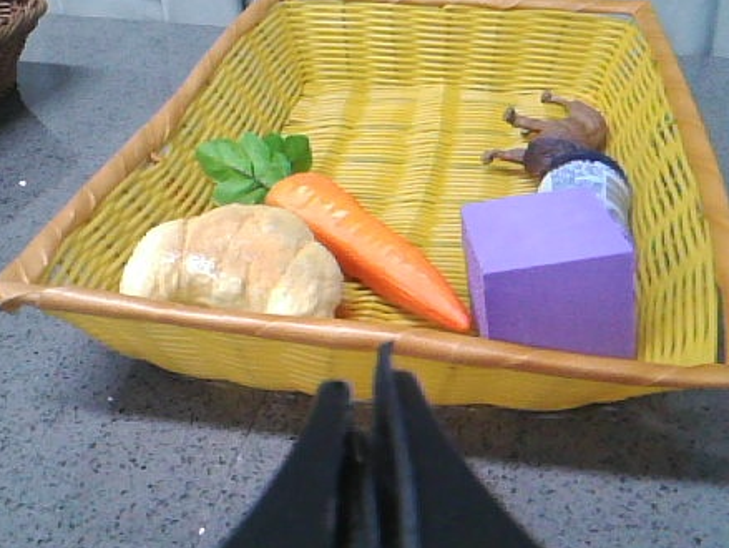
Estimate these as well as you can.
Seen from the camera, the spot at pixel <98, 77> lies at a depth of 67.8 cm.
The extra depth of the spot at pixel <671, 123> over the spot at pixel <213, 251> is 8.8 cm.
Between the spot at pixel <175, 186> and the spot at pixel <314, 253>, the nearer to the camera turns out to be the spot at pixel <314, 253>.
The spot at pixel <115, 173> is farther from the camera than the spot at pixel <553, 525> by 9.3 cm.
